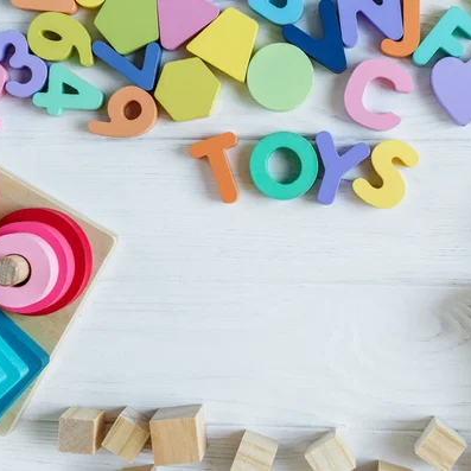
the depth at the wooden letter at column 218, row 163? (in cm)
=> 59.5
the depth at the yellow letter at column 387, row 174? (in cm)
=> 58.7
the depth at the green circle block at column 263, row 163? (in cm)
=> 59.0
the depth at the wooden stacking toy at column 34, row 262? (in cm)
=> 57.9
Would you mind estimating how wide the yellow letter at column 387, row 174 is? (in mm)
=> 26
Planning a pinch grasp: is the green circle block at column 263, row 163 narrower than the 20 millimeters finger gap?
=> No
